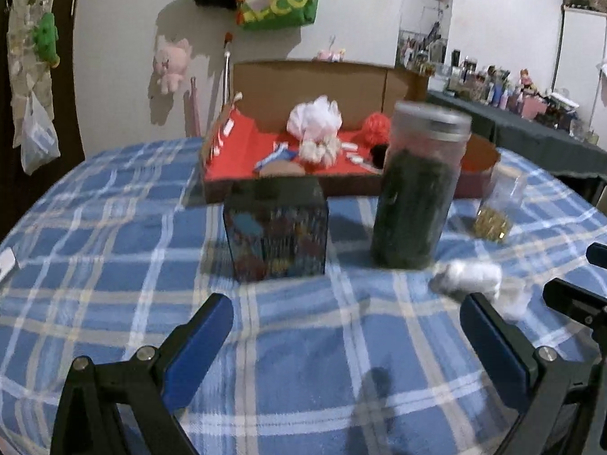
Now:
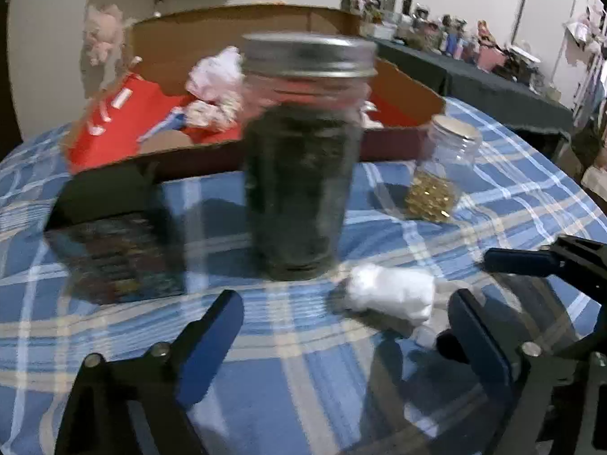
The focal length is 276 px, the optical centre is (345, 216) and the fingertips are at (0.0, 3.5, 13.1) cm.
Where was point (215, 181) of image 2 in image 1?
[338, 202]
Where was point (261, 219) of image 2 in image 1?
[392, 226]
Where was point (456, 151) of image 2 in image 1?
[509, 192]
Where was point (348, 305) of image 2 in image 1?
[445, 285]
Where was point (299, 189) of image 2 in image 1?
[421, 207]
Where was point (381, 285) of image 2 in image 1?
[468, 271]
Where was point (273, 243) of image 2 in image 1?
[396, 244]
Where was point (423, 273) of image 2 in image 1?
[493, 265]
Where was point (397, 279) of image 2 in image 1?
[478, 268]
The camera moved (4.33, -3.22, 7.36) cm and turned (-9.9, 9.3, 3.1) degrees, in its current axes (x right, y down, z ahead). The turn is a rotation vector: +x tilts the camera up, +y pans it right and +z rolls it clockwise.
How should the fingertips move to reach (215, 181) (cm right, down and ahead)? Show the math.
Same point in image 1: (338, 202)
Lens distortion: too large to triangulate
Depth ≈ 19.1 cm
Right of the camera ≈ -9.9 cm
Down from the camera ≈ -2.6 cm
Offset = (right, down, depth) - fingertips = (-9.9, -2.6, 19.1) - (0.0, 3.5, 13.1) = (-9.9, -6.1, 6.0) cm
Between the fingers? no
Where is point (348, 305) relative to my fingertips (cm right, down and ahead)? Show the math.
Same point in image 1: (445, 285)
Lens distortion: small
Corrected for the turn = (445, 285) rotated by (9.9, -9.3, -3.1) degrees = (397, 230)
Disparity in y = 230 - 305 = -75 px
Pixels from centre = 230 - 216 = 14 px
Depth = (focal length * move down - pixels from centre * move ahead) / disparity = (276 * (-3.22) - 14 * 7.36) / (-75) = (-888.72 - 103.04) / (-75) = -991.76 / (-75) = 13.2 cm
Right of the camera = (x - centre x) * depth / focal length = (348 - 345) * 13.2 / 276 = 0.1 cm
Down from the camera = (y - centre y) * depth / focal length = (305 - 216) * 13.2 / 276 = 4.3 cm
Offset = (right, down, depth) - fingertips = (0.1, 4.3, 13.2) - (0.0, 3.5, 13.1) = (0.1, 0.8, 0.1) cm
Between the fingers? yes
